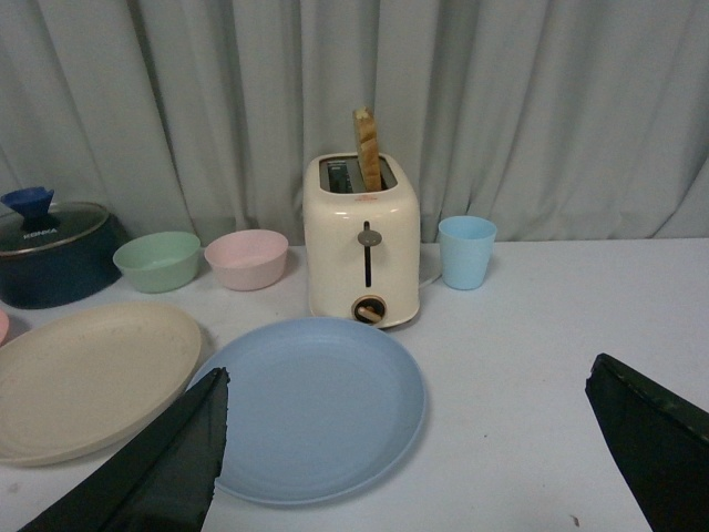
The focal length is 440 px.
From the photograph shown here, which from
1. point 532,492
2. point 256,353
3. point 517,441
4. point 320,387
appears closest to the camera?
point 532,492

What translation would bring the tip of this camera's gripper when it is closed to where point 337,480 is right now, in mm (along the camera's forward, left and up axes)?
(252, 22, -145)

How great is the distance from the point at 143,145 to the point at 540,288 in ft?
1.914

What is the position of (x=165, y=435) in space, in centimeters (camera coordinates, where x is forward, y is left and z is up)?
(7.6, 3.3, -2.9)

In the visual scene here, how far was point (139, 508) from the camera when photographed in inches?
2.58

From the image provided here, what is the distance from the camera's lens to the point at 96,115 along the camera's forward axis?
0.580 meters

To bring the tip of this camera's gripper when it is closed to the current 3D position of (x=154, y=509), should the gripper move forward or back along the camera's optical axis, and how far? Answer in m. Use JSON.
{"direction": "back", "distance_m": 0.031}

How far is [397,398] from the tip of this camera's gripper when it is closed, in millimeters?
343

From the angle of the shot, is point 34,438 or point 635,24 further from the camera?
point 635,24

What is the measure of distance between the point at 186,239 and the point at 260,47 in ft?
0.980

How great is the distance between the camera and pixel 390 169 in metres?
0.557

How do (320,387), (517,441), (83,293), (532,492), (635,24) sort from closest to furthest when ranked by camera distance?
(532,492), (517,441), (320,387), (635,24), (83,293)

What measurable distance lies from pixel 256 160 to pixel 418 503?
0.478m

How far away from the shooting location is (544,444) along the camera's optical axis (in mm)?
387

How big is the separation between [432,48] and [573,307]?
37.1 cm

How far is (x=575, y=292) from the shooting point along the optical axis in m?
0.592

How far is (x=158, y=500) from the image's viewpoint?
0.071 metres

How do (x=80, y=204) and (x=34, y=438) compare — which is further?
(x=80, y=204)

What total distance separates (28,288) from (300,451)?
441mm

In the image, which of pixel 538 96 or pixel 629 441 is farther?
pixel 538 96

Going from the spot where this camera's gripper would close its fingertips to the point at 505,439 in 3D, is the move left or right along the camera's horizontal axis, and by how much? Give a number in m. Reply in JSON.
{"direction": "right", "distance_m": 0.127}

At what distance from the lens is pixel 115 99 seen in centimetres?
57.0

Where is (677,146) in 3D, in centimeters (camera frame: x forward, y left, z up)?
(62.2, -45.9, 17.8)

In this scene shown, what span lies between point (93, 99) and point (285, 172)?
0.857 feet

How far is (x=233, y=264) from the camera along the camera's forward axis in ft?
2.173

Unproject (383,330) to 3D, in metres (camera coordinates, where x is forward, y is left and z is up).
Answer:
(0.531, -0.035, -0.071)

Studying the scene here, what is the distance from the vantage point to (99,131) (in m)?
0.592
